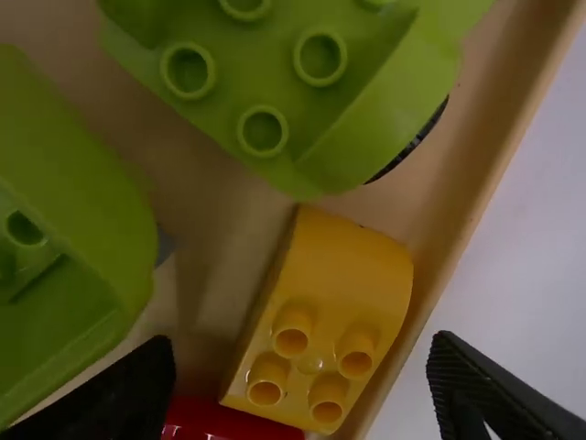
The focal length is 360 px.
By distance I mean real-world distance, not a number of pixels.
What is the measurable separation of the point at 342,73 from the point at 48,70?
69 mm

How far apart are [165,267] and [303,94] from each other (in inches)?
2.34

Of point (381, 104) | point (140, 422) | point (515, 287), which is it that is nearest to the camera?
point (381, 104)

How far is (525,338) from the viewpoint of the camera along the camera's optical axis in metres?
0.112

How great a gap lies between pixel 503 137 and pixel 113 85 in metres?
0.092

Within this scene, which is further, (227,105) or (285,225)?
(285,225)

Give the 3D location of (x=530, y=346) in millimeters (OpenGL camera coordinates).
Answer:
(74, -39, -113)

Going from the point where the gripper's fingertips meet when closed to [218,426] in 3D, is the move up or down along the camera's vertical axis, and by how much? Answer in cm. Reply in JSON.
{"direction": "down", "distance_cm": 1.9}

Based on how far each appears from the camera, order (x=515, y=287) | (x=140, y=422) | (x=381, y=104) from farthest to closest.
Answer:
(x=515, y=287), (x=140, y=422), (x=381, y=104)

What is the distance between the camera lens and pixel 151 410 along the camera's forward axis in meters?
0.082

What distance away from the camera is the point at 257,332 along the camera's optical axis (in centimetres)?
8.3

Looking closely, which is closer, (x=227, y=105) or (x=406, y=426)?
(x=227, y=105)

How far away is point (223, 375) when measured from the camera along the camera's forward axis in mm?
105

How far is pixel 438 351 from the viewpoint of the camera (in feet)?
0.293

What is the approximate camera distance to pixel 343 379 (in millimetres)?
86

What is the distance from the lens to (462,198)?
9.0 centimetres

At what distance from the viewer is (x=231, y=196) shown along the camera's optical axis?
0.298ft

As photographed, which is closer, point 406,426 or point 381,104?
point 381,104

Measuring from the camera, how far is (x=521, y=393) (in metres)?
0.062

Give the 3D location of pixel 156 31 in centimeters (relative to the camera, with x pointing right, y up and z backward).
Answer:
(-2.5, 3.4, -6.2)

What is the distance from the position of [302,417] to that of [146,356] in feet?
0.136

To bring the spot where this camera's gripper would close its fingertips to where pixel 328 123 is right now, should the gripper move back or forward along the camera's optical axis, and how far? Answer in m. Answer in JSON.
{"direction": "back", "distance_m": 0.031}

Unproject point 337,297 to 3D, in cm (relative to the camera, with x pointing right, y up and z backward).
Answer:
(0.8, -1.7, -8.1)

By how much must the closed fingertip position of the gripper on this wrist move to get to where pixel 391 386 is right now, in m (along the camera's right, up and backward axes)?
(0.025, -0.012, -0.006)

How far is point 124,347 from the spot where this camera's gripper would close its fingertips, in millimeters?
53

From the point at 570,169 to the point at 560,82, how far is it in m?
0.023

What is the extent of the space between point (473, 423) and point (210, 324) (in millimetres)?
71
